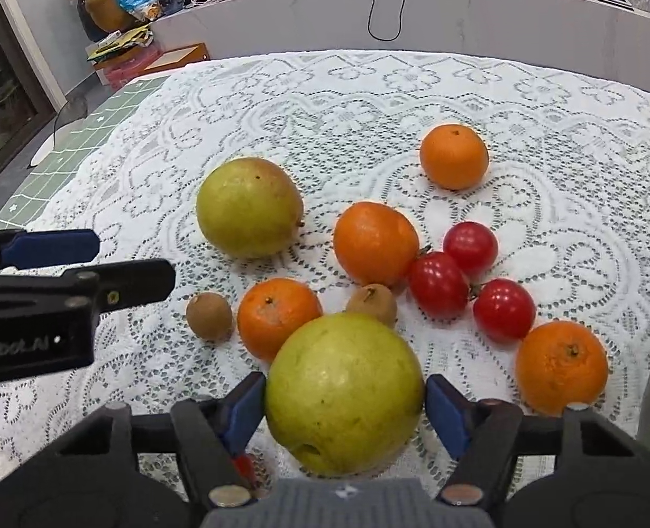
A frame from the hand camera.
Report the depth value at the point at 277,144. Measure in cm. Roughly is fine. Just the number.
34
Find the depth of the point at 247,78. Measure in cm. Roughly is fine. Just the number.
46
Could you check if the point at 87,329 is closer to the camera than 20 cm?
Yes.
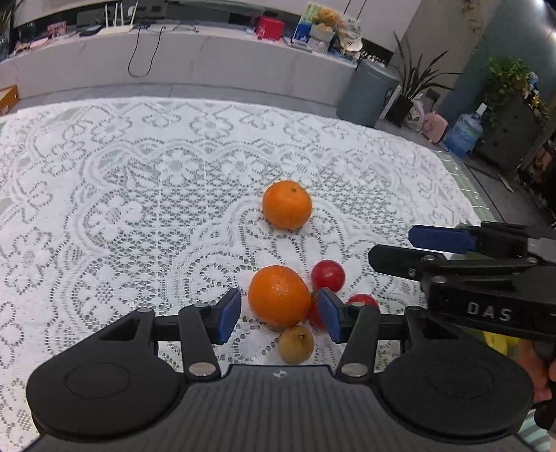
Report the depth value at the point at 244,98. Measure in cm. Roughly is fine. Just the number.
123
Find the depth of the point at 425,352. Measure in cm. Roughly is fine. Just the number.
6
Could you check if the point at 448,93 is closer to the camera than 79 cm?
No.
